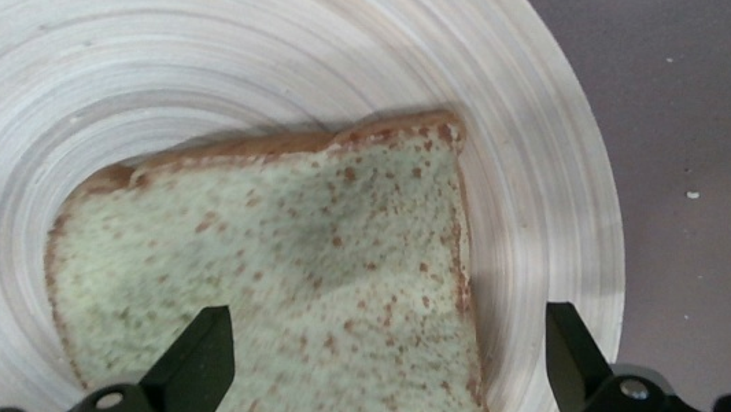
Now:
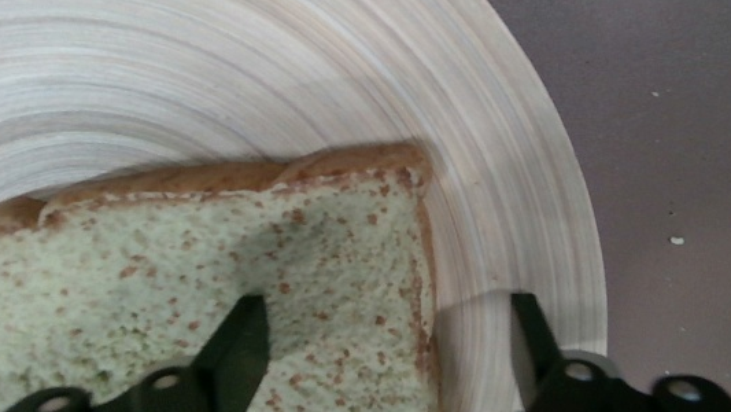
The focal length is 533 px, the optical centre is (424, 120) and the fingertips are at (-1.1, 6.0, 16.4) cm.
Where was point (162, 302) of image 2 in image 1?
[232, 254]
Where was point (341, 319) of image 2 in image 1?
[388, 268]
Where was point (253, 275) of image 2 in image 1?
[309, 229]
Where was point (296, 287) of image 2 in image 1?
[348, 240]
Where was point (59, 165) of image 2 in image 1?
[146, 136]
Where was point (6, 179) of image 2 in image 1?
[104, 149]
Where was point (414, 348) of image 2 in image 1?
[455, 291]
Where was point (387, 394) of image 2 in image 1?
[431, 334]
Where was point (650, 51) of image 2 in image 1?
[664, 20]
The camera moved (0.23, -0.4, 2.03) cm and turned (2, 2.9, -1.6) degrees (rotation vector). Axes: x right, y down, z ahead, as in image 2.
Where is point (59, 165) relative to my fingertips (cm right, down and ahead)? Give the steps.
Same point in image 1: (146, 136)
Lens distortion: small
Corrected for the turn = (146, 136) rotated by (-2, -2.9, 1.6) degrees = (110, 147)
Shift in x = 110 - 59 = 51 px
Pixels from centre = 110 - 424 = -314 px
Depth = (focal length * move right - pixels from centre * move ahead) / shift = (533 * 0.23 - (-314) * 2.03) / 51 = (122.59 - (-637.42)) / 51 = 760.01 / 51 = 14.9 cm
Right of the camera = (x - centre x) * depth / focal length = (59 - 424) * 14.9 / 533 = -10.2 cm
Down from the camera = (y - centre y) * depth / focal length = (165 - 120) * 14.9 / 533 = 1.3 cm
Offset = (right, down, depth) - fingertips = (-10.2, 1.3, 14.9) - (-1.1, 6.0, 16.4) = (-9.1, -4.7, -1.5) cm
If I closed now, would that point be between the fingertips? no
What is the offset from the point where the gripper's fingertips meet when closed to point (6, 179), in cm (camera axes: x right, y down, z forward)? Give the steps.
Same point in image 1: (104, 149)
Lens distortion: small
Corrected for the turn = (104, 149) rotated by (-2, -2.9, 1.6) degrees = (64, 159)
Shift in x = 64 - 6 = 58 px
Pixels from centre = 64 - 424 = -360 px
Depth = (focal length * move right - pixels from centre * move ahead) / shift = (533 * 0.23 - (-360) * 2.03) / 58 = (122.59 - (-730.8)) / 58 = 853.39 / 58 = 14.7 cm
Right of the camera: about -11.7 cm
Down from the camera: about 1.6 cm
Offset = (right, down, depth) - fingertips = (-11.7, 1.6, 14.7) - (-1.1, 6.0, 16.4) = (-10.6, -4.4, -1.7) cm
If I closed now, would that point be between the fingertips? no
